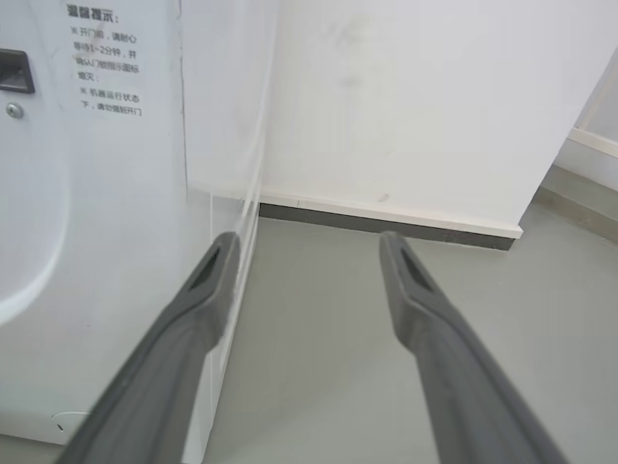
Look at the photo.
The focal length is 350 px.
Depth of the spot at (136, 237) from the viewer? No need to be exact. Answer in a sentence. The estimated depth of the spot at (136, 237) from the camera is 224 millimetres.
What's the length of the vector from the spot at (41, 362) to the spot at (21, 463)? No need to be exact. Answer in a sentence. The actual distance between the spot at (41, 362) and the spot at (21, 463) is close to 241 millimetres.
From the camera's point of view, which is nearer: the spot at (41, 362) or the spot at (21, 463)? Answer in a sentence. Looking at the spot at (41, 362) and the spot at (21, 463), the camera sits closer to the spot at (41, 362).
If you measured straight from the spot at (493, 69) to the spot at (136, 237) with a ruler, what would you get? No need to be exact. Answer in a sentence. From the spot at (493, 69) to the spot at (136, 237) it is 781 millimetres.
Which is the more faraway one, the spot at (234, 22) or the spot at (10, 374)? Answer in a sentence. Of the pair the spot at (234, 22) and the spot at (10, 374), the one farther out is the spot at (10, 374).
